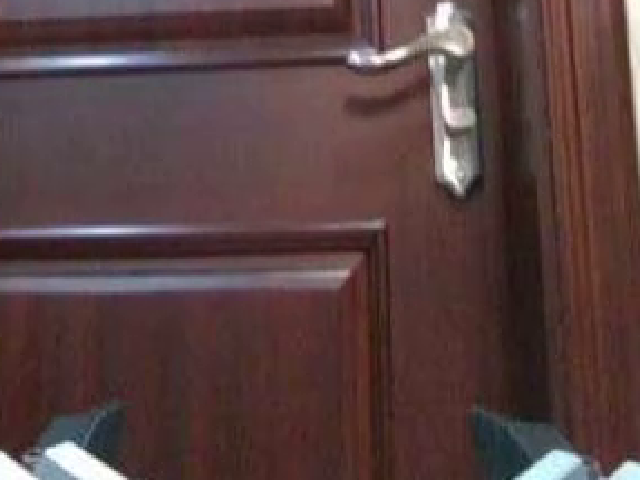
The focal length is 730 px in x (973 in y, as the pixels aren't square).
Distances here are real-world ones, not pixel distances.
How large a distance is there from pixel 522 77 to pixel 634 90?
3.58 inches

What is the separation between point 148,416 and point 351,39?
1.131 ft

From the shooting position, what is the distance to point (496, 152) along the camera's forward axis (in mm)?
710

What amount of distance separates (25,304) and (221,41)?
0.280 meters

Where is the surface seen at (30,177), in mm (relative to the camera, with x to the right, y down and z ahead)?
(-295, -48, 715)

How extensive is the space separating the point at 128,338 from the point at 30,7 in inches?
11.25

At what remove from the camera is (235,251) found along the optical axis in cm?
70.8

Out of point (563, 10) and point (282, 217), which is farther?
point (282, 217)

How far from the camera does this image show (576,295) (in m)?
0.588

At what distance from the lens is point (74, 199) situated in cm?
71.3

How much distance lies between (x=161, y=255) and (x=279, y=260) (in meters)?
0.117

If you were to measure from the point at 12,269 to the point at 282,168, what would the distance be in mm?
281

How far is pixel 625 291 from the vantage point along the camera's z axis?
1.912 feet

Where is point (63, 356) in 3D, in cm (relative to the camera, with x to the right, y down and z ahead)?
(-25.1, 8.4, 69.5)

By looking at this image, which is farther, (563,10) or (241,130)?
(241,130)

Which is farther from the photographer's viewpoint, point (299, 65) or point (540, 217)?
point (299, 65)

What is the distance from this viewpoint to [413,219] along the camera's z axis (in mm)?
711

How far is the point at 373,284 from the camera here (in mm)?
704

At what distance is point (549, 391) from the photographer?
603mm

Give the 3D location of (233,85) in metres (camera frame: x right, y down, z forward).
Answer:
(-0.089, -0.119, 0.728)

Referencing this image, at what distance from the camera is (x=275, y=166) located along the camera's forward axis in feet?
2.357
